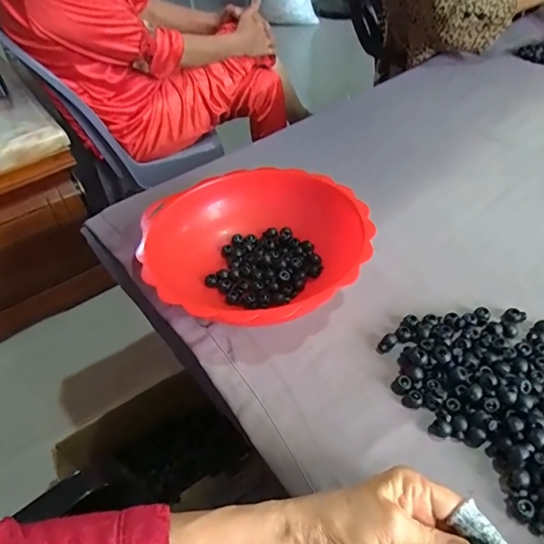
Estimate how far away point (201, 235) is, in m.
0.47
